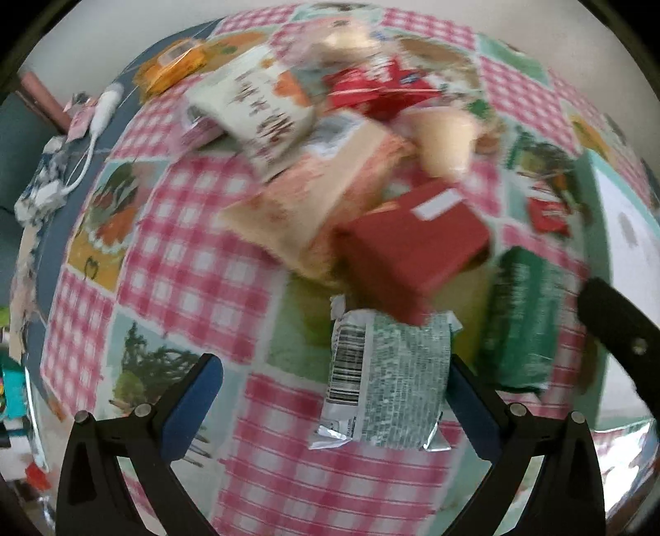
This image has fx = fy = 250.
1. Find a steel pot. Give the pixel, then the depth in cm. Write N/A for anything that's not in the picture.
N/A
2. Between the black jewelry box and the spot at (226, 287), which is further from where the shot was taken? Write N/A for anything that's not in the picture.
N/A
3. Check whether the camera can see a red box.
Yes.
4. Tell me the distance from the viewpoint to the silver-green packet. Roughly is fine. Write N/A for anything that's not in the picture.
Depth: 9 centimetres.
